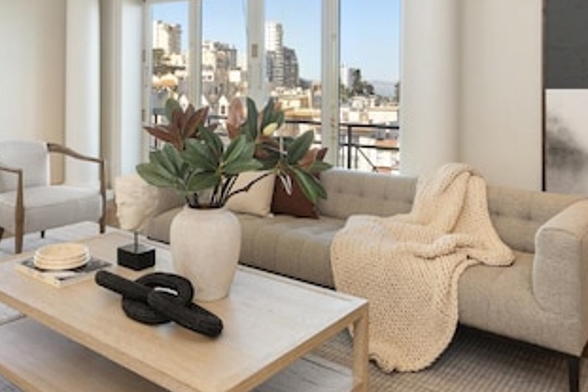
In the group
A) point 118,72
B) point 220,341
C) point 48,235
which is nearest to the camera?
point 220,341

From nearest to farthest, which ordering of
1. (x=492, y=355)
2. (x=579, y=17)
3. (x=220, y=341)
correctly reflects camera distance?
(x=220, y=341), (x=492, y=355), (x=579, y=17)

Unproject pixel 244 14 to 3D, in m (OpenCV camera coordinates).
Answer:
(-0.44, -1.61, 4.90)

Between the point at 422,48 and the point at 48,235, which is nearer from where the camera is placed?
the point at 422,48

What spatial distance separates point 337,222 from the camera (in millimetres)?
3367

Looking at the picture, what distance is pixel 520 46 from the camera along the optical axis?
3499 mm

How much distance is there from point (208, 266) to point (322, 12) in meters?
3.10

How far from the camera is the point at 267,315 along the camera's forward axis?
6.25 ft

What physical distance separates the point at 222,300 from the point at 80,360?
56cm

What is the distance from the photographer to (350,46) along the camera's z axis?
14.6ft

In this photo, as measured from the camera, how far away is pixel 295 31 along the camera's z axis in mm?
4671

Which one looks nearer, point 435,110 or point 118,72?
point 435,110

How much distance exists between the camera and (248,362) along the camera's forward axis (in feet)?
5.18

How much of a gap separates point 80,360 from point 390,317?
50.7 inches

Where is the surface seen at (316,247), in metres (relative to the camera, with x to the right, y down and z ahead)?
(0.10, 0.24, 2.89)

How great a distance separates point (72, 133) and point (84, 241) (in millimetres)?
3162

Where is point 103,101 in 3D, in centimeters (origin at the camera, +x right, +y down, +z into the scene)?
(-204, -101, 577)

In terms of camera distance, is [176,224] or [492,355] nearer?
[176,224]

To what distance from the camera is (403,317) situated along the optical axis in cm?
254

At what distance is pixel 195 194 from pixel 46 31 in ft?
14.3

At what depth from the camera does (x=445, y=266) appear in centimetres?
252

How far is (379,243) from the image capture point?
2.65 m

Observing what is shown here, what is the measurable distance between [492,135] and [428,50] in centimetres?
66
